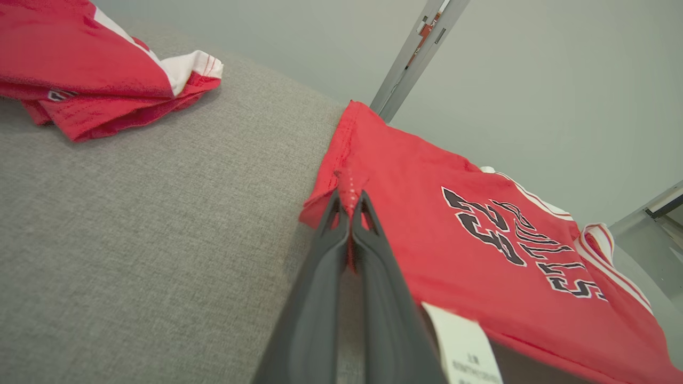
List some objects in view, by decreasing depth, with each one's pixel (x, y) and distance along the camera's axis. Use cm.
1. folded red shorts: [466, 240], 22.4 cm
2. folded red shorts: [71, 67], 15.1 cm

